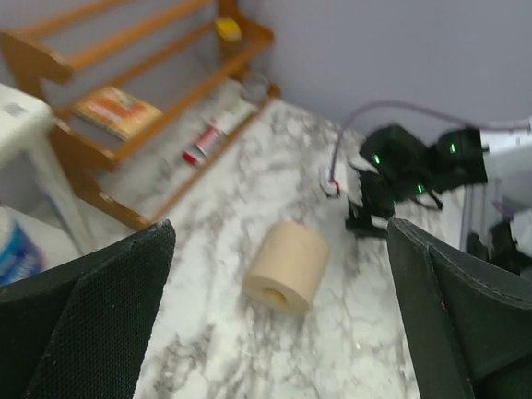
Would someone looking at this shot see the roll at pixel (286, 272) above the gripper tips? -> no
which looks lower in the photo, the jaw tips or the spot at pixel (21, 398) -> the spot at pixel (21, 398)
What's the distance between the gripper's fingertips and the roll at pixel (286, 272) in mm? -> 395
